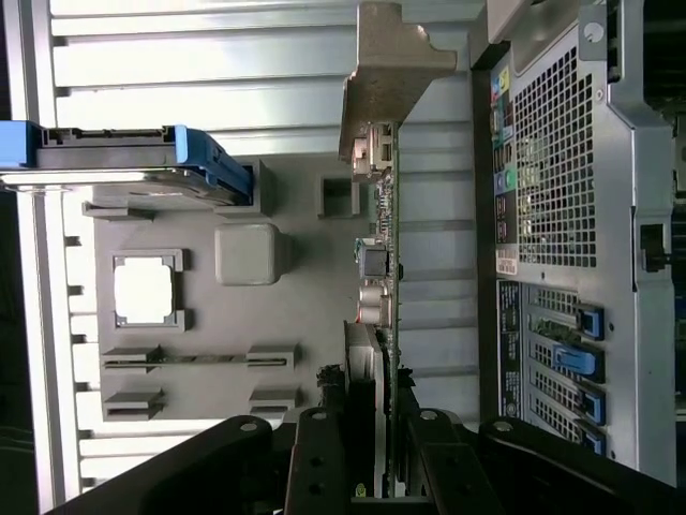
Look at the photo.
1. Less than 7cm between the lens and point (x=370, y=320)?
Nope
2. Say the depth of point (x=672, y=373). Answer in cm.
Approximately 17.5cm
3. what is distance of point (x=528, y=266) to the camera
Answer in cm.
Approximately 27.1cm
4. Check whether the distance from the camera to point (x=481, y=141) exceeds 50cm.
Nope
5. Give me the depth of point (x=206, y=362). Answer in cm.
Approximately 31.7cm
